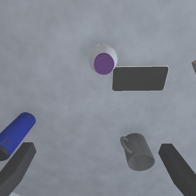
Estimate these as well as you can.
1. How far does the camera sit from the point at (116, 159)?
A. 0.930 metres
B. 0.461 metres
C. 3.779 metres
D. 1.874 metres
B
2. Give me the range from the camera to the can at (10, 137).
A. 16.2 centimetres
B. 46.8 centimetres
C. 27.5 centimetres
C
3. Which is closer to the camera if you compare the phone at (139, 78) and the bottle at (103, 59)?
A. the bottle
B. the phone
A
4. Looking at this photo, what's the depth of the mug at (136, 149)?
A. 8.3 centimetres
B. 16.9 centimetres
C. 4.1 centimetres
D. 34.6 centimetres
D
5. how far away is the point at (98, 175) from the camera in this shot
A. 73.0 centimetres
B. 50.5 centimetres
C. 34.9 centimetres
B
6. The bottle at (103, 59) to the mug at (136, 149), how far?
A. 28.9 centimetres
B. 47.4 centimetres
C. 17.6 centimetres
A
